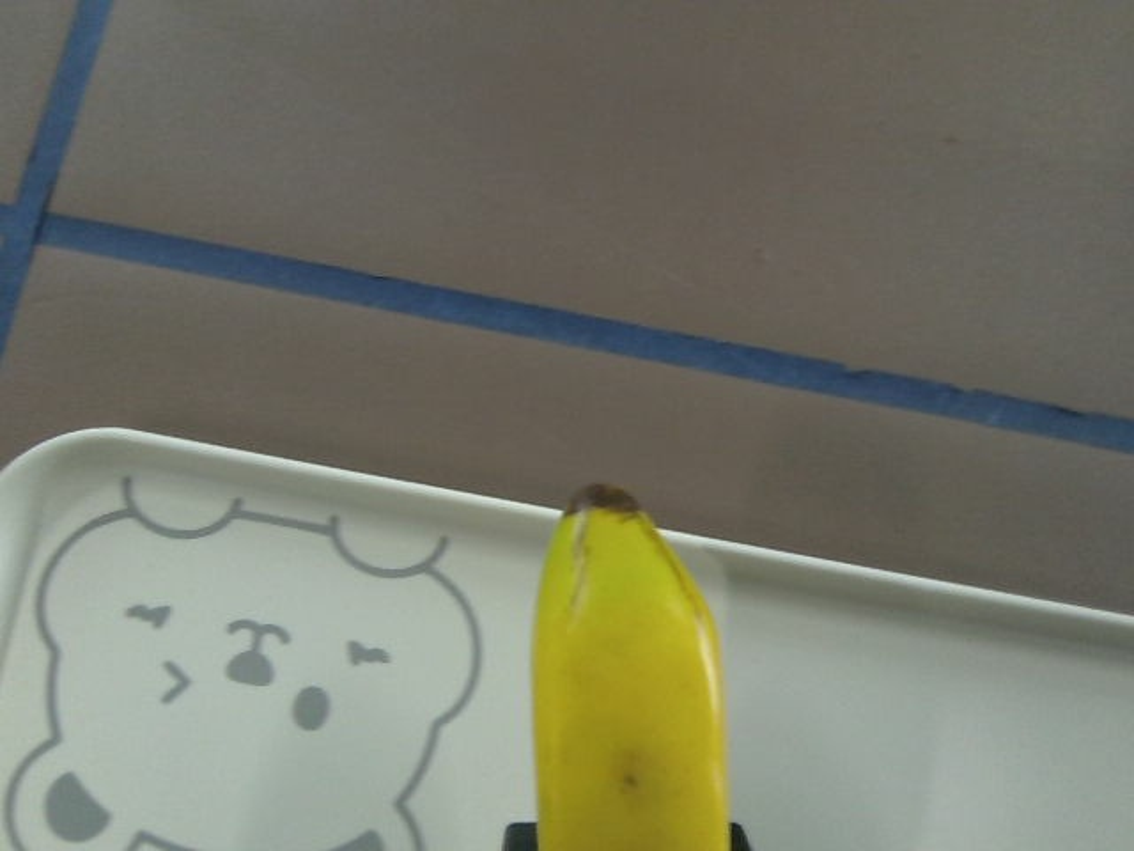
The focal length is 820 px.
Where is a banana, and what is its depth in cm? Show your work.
Position in the image: (628, 690)
Edge pixels: (532, 672), (720, 666)
Size in pixels = √((720 − 532)² + (672 − 666)²) = 188 px
True size ≈ 3.1 cm
Depth = focal length × true size / size in pixels = 820 × 3.1 / 188 = 13.5 cm
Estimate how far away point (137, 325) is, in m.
0.23
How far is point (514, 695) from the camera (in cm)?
20.9
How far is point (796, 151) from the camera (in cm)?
24.4
